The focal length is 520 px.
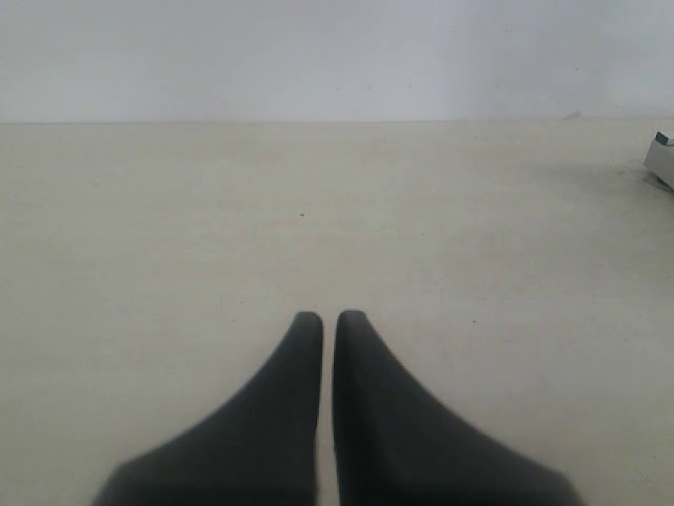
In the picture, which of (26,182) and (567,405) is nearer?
(567,405)

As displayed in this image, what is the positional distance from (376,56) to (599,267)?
373mm

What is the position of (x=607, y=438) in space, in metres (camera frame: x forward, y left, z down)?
(0.300, -0.156, 0.120)

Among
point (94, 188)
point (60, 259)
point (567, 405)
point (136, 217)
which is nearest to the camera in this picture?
point (567, 405)

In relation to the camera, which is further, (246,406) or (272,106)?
(272,106)

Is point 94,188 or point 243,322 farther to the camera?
point 94,188

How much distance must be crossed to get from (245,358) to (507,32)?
20.38 inches

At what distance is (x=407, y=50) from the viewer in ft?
2.138

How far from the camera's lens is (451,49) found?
2.143ft

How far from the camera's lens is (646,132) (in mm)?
669

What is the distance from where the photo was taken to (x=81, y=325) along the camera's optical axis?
0.378 m

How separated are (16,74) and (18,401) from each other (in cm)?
49.5

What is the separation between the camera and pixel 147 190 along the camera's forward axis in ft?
1.789

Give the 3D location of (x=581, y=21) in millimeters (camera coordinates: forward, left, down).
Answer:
(638, -300, -253)

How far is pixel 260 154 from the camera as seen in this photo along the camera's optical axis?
619 mm

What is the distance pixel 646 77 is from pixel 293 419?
765mm

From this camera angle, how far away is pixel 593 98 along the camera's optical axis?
0.693 metres

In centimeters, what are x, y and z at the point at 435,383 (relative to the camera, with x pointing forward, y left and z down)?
(33.3, -6.4, 9.8)

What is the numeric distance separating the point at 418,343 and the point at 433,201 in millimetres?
200

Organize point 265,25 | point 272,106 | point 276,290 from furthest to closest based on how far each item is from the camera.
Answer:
point 272,106
point 265,25
point 276,290

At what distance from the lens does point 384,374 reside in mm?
86

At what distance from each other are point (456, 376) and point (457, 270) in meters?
0.114

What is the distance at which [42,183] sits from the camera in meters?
0.555
